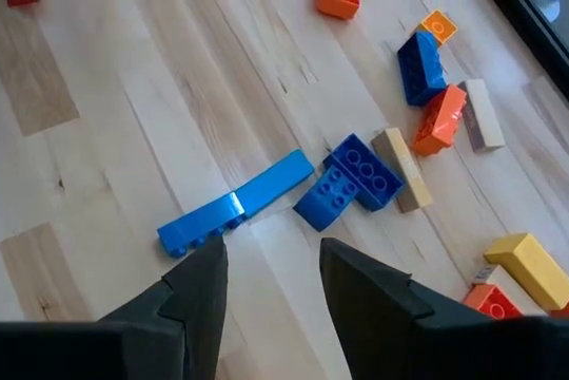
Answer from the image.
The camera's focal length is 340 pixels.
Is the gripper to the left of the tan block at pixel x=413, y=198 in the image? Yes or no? Yes.
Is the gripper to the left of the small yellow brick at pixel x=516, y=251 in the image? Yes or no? Yes.
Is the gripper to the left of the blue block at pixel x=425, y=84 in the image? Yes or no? Yes.
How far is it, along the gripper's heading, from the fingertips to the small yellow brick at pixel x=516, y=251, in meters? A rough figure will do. Approximately 0.16 meters.
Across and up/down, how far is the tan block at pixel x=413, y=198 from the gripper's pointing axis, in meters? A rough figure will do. 0.14 meters right, then 0.06 meters down.
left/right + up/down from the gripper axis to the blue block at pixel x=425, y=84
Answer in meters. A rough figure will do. 0.16 meters right, then 0.04 meters up.
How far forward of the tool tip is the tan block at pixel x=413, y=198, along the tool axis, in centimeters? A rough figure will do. Approximately 18 centimeters.
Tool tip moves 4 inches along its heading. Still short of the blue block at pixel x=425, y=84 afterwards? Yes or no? Yes.
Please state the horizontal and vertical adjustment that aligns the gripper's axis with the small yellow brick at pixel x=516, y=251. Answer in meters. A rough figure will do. 0.22 meters right, then 0.09 meters down.
